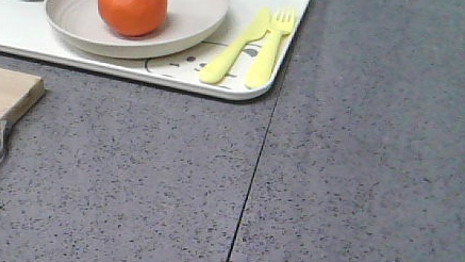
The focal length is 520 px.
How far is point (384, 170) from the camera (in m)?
0.400
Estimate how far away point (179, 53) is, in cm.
53.4
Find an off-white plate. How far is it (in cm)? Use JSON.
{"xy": [197, 1], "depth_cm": 61.7}
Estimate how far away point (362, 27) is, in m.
0.579
